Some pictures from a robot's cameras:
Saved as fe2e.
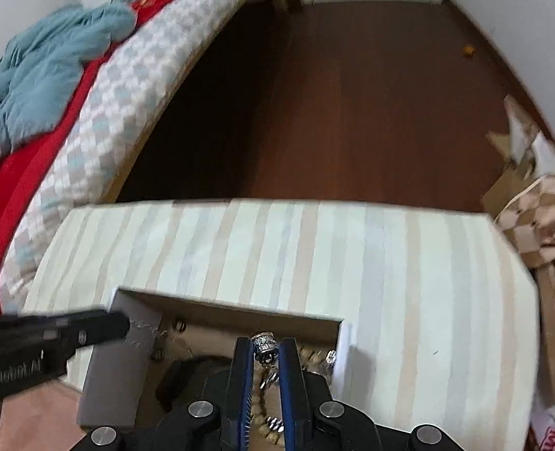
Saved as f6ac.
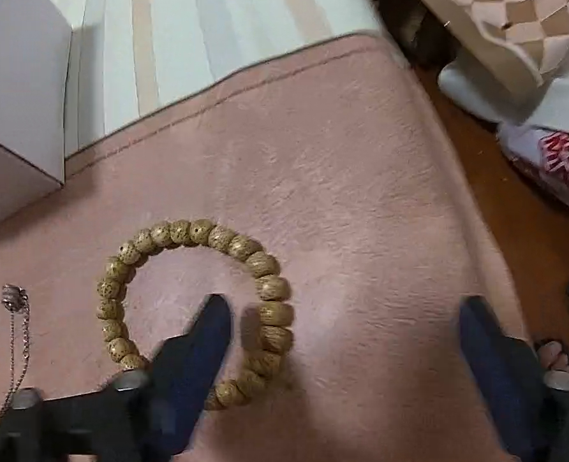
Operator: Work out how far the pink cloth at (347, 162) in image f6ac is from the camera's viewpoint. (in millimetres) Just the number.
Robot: 144
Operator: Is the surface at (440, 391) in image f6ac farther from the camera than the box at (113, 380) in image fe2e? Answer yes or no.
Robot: no
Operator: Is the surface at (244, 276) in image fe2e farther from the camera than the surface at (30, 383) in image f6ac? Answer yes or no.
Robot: yes
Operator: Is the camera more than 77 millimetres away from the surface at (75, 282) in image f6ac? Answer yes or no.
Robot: yes
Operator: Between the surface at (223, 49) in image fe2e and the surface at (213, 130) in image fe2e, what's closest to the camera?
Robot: surface at (213, 130) in image fe2e
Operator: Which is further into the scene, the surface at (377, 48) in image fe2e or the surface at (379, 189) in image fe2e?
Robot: surface at (377, 48) in image fe2e
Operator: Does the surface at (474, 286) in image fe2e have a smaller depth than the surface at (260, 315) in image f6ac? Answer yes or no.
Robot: no
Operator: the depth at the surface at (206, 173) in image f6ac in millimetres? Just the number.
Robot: 155
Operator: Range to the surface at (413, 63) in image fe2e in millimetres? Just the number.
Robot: 1123
